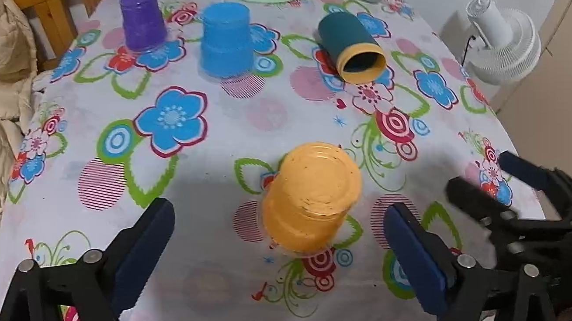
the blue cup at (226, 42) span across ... 0.058 meters.
